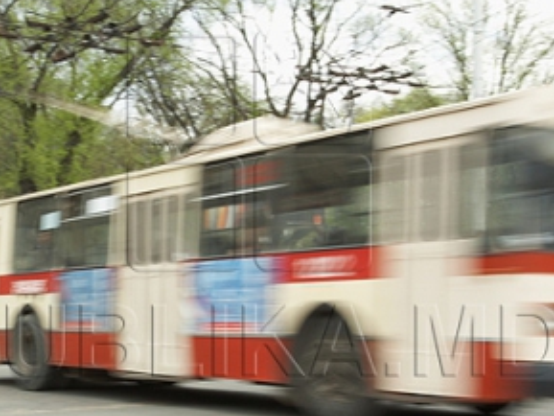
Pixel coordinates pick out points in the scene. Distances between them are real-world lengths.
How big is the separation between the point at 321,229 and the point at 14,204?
757 centimetres

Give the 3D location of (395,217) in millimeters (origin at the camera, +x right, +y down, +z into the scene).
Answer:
(1122, 90, 10676)

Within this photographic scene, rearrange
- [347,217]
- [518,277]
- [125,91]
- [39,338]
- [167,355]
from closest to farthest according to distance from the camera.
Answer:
1. [518,277]
2. [347,217]
3. [167,355]
4. [39,338]
5. [125,91]

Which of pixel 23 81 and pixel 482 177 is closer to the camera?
pixel 482 177

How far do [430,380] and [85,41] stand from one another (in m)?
15.8

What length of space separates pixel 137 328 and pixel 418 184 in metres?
5.46

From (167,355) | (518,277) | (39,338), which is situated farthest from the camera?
(39,338)

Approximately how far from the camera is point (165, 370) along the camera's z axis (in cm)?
1404

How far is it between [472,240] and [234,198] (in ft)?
12.4

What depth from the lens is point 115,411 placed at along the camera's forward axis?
13.8 metres

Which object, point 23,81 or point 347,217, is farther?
point 23,81

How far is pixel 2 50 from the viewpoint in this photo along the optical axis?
128ft

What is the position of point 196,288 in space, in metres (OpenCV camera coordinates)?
(-0.96, 0.96, 13.42)

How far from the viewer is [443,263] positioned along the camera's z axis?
1011 centimetres

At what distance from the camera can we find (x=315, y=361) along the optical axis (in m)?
11.7

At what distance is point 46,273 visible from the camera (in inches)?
657

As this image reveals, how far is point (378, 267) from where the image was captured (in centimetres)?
1080

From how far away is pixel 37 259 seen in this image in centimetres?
1703

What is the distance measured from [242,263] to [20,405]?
4.03 meters

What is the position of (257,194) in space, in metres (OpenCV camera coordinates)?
(-0.22, -0.15, 12.53)

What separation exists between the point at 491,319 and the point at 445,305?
56 centimetres

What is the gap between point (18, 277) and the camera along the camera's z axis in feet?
57.2

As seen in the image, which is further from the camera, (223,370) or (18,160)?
(18,160)
